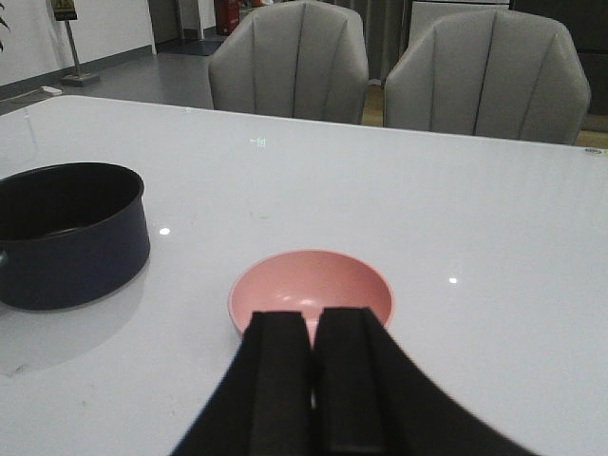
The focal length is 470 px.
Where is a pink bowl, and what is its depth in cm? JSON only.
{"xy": [305, 280], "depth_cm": 43.5}
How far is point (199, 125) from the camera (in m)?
0.917
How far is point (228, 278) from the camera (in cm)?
49.4
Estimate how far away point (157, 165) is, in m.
0.754
